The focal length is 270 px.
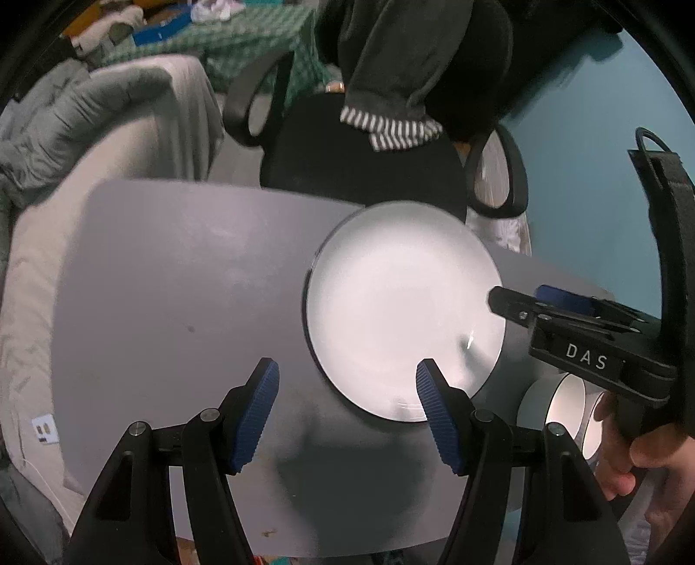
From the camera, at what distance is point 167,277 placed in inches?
7.80

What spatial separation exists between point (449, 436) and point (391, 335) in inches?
6.27

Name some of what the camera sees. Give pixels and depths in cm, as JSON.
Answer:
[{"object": "plate", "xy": [404, 312], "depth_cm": 23.8}, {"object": "grey rectangular tabletop", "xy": [173, 278], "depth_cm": 20.0}]

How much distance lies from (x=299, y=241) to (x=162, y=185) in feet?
0.526

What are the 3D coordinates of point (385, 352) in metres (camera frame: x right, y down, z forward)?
(0.033, 0.051, 0.227)

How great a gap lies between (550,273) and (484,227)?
0.462 metres

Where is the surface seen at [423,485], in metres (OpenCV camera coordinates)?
(0.081, 0.203, 0.220)

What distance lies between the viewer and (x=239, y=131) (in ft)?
1.128

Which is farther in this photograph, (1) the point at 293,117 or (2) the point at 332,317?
(1) the point at 293,117

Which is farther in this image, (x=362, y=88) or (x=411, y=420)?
(x=362, y=88)

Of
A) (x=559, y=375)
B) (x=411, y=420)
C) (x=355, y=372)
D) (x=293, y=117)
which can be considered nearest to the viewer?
(x=411, y=420)

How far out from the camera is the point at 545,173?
23.66 inches

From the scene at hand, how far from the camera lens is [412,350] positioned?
0.233 metres

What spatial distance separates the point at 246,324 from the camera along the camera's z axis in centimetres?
21.0

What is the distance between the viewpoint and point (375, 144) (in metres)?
0.530

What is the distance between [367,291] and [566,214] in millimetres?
710

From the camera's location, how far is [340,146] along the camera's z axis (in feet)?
1.687

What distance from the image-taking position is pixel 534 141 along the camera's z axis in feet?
2.037
